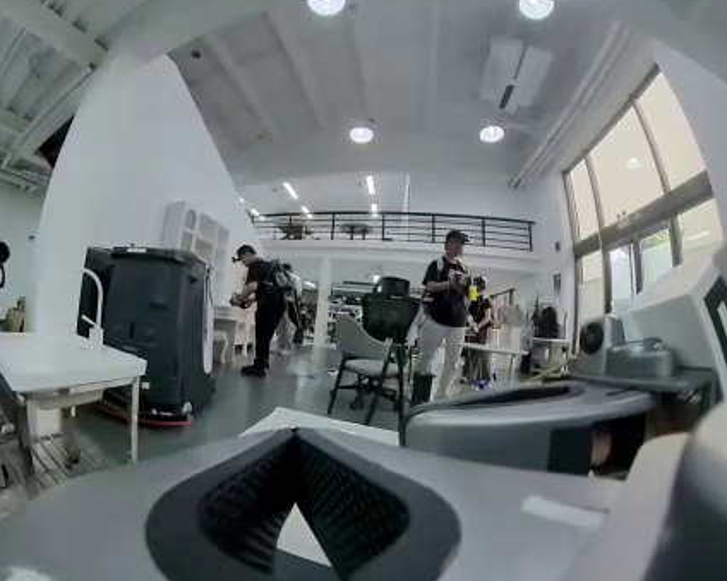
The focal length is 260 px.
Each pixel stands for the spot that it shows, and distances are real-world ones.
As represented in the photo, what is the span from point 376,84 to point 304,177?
299.2 cm

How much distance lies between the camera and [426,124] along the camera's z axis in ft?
19.615

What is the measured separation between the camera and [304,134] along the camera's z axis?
257.03 inches

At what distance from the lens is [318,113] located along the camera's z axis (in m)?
5.913

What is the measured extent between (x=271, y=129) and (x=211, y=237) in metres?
5.132

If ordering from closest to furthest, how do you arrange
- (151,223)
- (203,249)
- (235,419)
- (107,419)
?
(107,419), (235,419), (151,223), (203,249)

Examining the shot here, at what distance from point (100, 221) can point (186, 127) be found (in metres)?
1.782

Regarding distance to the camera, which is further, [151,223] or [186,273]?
[151,223]

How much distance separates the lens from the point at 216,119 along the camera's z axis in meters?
5.616

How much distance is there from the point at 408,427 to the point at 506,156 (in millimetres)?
7987

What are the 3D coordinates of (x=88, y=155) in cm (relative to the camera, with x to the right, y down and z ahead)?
(-143.4, -80.2, 80.4)

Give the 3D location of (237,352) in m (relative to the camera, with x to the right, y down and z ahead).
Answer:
(-1.860, 0.943, 3.477)

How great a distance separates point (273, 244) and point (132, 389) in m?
6.102

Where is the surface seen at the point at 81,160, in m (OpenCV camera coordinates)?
(-1.447, -0.761, 0.772)

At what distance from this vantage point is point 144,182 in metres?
1.841

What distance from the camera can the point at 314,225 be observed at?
7092mm

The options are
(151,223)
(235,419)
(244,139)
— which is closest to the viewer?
(235,419)

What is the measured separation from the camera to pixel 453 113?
5.552 meters

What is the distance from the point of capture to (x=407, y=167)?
254.59 inches

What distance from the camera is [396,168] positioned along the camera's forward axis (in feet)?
21.321

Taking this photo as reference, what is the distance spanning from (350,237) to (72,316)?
645.6 cm

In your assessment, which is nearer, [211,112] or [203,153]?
[203,153]

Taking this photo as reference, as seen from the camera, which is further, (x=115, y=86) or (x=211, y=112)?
(x=211, y=112)
